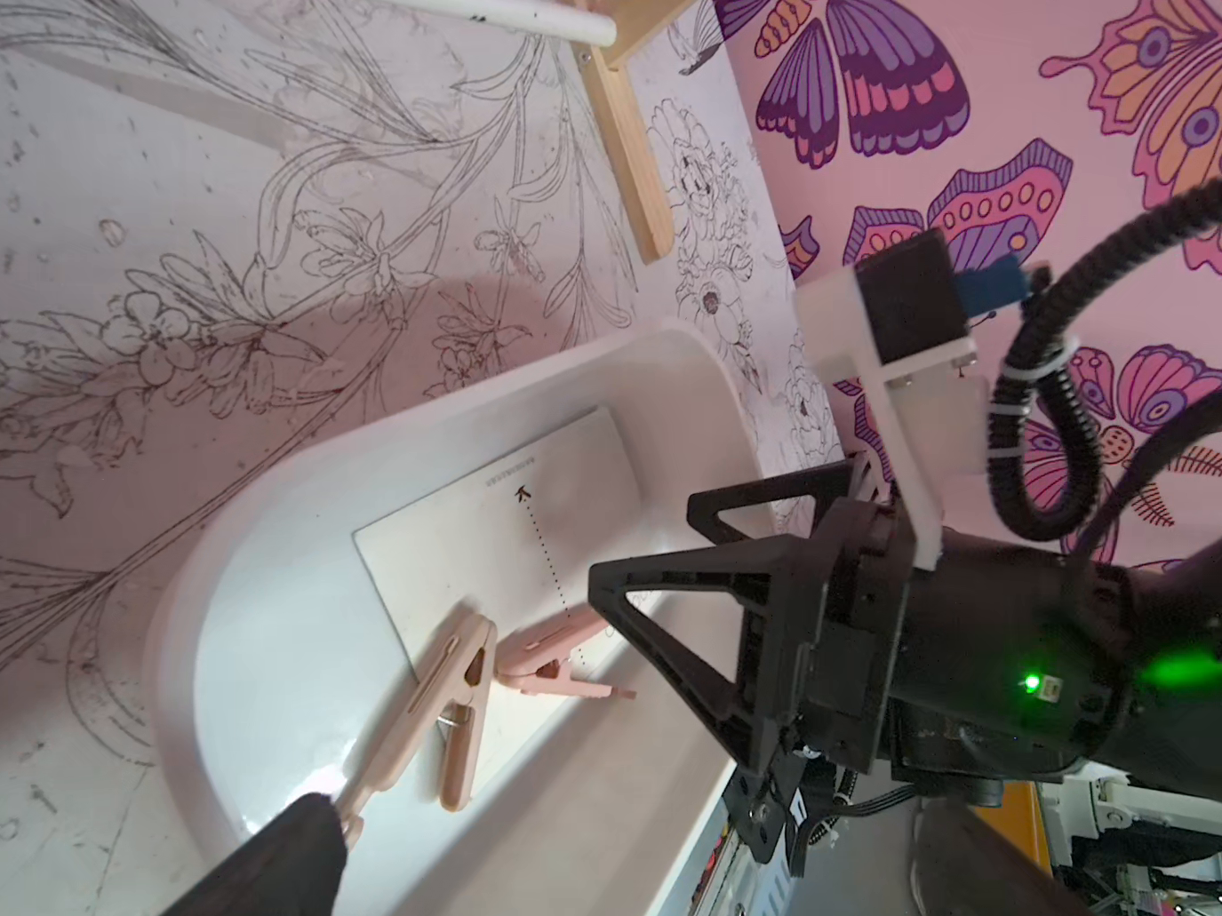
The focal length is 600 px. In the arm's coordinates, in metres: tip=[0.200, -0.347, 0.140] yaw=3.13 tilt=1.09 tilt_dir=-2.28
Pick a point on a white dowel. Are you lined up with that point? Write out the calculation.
White dowel: at (523, 11)
Where the gripper would land, going straight down: (287, 763)
Gap right in the image ≈ 0.046 m
Gap up in the image ≈ 0.292 m
Image right, in the arm's axes = (cos(yaw), sin(yaw)) = (cos(3.13), sin(3.13)) = (-1.000, 0.012)
Image up, in the arm's axes = (-sin(yaw), cos(yaw)) = (-0.012, -1.000)
Move = gap right × image right + gap up × image up = 0.046 × (-1.000, 0.012) + 0.292 × (-0.012, -1.000) = (-0.050, -0.291) m
Target = tip + move = (0.200, -0.347) + (-0.050, -0.291) = (0.150, -0.638) m
Distance to move = √((-0.050)² + (-0.291)²) = 0.295 m
Lined up (within 0.02 m)? 0.295 ≥ 0.02, so no
